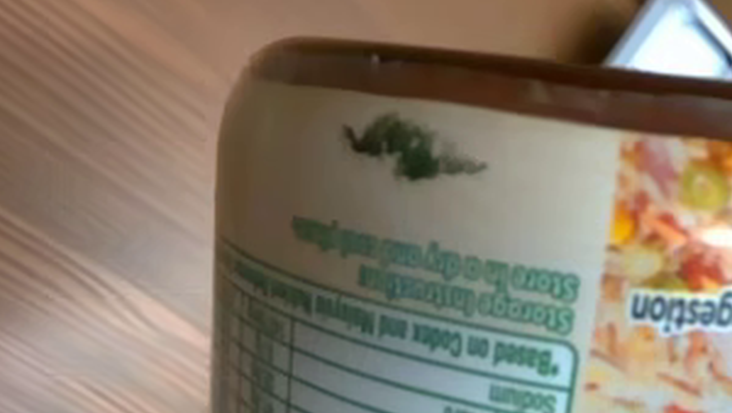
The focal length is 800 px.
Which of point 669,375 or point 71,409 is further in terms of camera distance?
point 71,409

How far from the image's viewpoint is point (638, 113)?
0.176 feet

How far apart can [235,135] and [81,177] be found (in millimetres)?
394

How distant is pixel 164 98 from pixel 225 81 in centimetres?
3.4

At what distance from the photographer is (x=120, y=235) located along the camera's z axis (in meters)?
0.449

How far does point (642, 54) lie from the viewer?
1.621 feet

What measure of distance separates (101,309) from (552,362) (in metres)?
0.420

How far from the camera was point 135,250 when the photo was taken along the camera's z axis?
0.452 m

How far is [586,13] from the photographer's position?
571 millimetres

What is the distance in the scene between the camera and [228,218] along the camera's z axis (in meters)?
0.073

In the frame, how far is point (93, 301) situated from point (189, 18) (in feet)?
0.525

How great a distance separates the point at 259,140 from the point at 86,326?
40.3 cm

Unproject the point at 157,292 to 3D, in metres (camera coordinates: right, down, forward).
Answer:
(-0.110, 0.047, 0.456)

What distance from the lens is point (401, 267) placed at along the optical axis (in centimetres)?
5.8

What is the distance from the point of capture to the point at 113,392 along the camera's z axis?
44.6 cm

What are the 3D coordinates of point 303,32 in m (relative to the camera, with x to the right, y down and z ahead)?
(-0.034, -0.101, 0.489)

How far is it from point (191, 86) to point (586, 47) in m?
0.279

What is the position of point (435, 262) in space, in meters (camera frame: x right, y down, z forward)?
(0.005, 0.004, 0.057)

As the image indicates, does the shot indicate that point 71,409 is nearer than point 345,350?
No

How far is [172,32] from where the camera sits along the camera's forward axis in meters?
0.462
